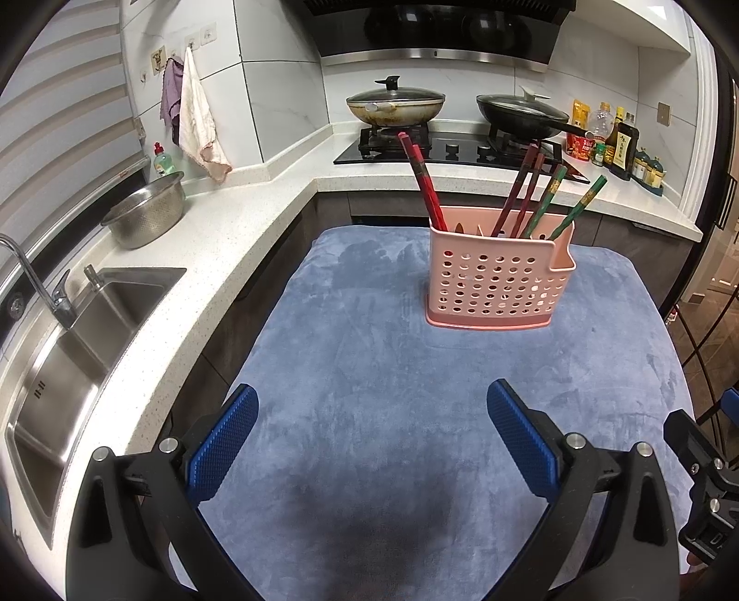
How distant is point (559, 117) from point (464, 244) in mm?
762

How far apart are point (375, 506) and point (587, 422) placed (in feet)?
0.846

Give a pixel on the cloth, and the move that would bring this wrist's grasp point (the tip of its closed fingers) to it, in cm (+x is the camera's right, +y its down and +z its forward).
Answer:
[370,370], offset (0.0, 5.0, 20.3)

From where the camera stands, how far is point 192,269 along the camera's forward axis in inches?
16.68

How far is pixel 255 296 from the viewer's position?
19.15 inches

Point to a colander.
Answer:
(148, 215)

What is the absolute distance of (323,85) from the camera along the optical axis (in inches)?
36.57

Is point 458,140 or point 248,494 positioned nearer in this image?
point 248,494

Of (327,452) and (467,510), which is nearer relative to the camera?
(467,510)

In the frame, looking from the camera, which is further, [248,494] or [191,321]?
[191,321]

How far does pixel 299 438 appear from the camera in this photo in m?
0.279

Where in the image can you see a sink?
(69, 370)

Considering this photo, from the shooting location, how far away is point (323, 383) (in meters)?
0.327

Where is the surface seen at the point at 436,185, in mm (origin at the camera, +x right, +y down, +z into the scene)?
(157, -272, 624)

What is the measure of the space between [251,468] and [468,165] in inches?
30.55

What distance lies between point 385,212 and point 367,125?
61.0cm

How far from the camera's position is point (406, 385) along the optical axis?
1.032 ft

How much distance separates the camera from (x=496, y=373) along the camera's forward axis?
30.9 cm

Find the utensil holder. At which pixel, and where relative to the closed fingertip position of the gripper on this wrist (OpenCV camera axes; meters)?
(499, 278), offset (0.145, -0.059, 0.164)

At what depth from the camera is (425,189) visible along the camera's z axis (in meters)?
0.251

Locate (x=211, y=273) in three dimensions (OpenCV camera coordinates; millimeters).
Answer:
(-256, -42, 406)
